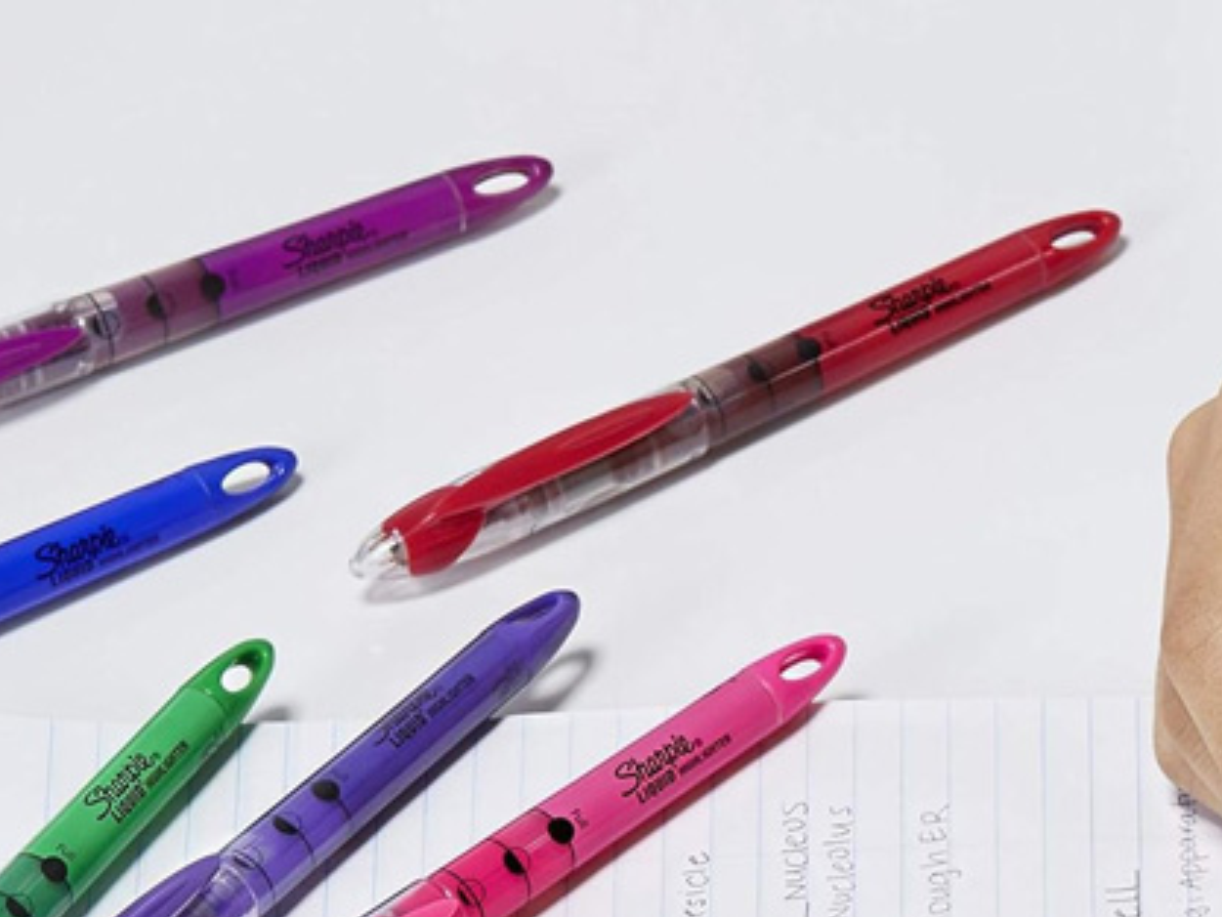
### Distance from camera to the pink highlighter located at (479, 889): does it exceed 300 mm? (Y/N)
Y.

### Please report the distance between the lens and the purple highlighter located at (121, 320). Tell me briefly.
The purple highlighter located at (121, 320) appears at a camera distance of 658 mm.

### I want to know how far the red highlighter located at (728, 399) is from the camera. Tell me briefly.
The red highlighter located at (728, 399) lies at roughly 635 mm from the camera.

